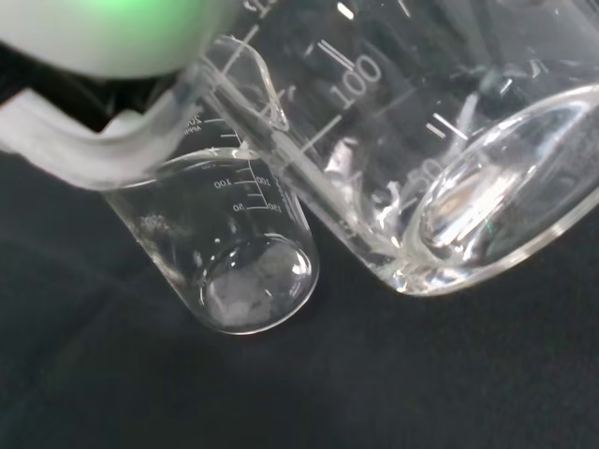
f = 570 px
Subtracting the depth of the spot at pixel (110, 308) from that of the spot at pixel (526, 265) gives -4.6 centimetres.
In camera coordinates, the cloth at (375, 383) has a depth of 21.0 centimetres.
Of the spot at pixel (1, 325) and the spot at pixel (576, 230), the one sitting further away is the spot at pixel (1, 325).
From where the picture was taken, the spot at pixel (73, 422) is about 23.3 centimetres away.
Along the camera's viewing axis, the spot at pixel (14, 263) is 31.8 centimetres out.
